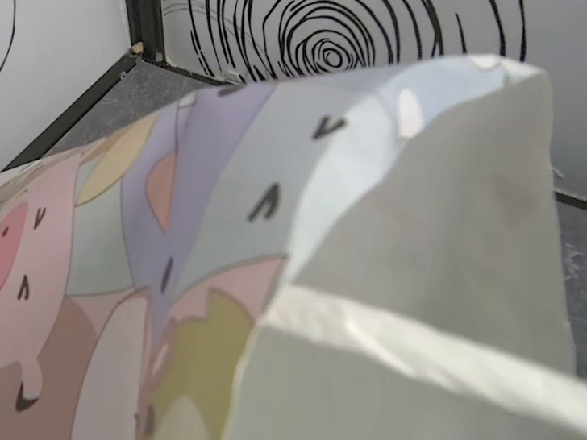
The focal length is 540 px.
Measure how far the point at x=526, y=108 and the point at x=396, y=12 are from each other. (in inches) A rough figure will do. Answer in JSON. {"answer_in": 16}
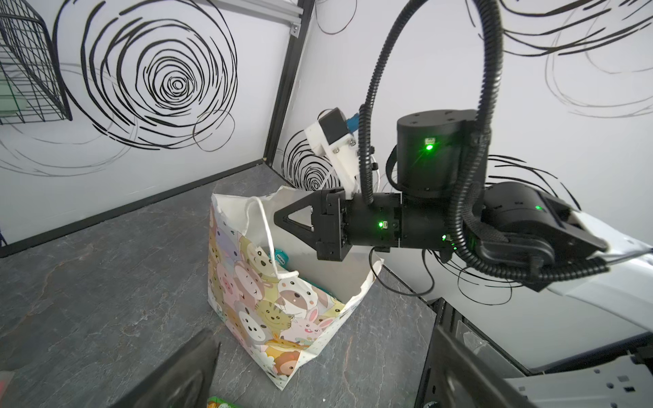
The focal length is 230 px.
Measure how far the point at x=271, y=14 and the point at x=430, y=42 are from each other. (in inches) A rough figure will do. Answer in JSON. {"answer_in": 14}
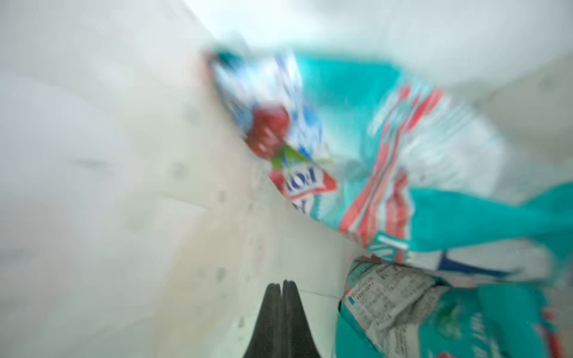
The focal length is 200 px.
Measure how far the point at x=396, y=327 and the point at x=253, y=334 are from each other. (in inches) A rough figure will do. Answer in JSON. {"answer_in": 3}
